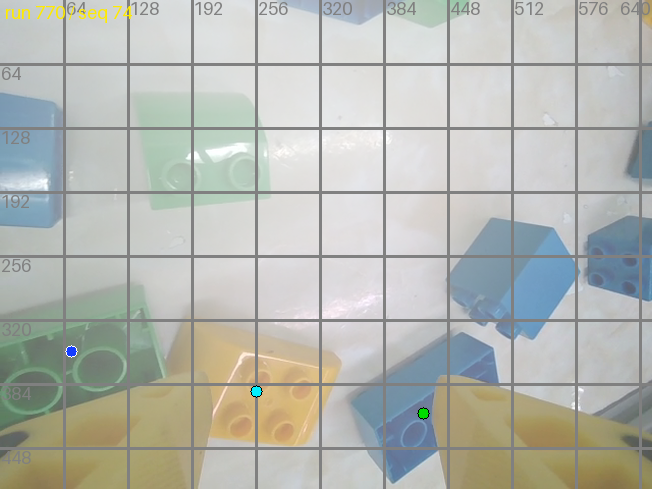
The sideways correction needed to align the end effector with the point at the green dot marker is 4 centimeters to the right.
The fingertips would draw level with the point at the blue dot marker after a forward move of 2 centimeters.
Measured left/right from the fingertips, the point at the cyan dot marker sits 2 centimeters to the left.
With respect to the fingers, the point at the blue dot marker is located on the left.
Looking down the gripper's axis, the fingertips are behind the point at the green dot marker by 5 centimeters.
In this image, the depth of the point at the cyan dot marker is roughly 13 centimeters.
